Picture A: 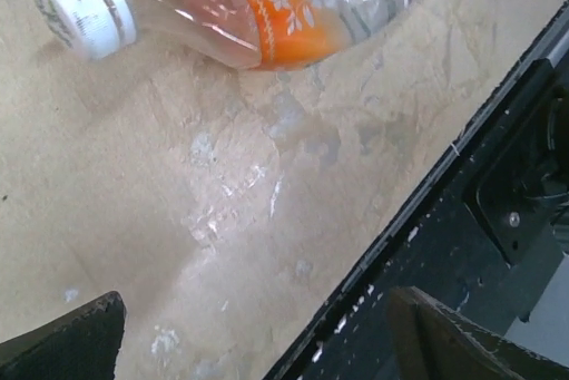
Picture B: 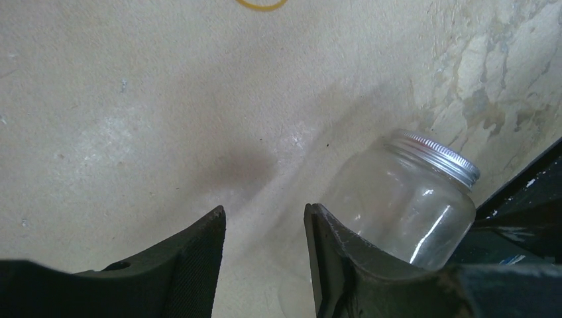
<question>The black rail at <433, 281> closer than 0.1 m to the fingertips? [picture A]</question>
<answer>no</answer>
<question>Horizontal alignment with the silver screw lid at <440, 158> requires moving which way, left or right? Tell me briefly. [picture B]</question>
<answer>Looks like right.</answer>
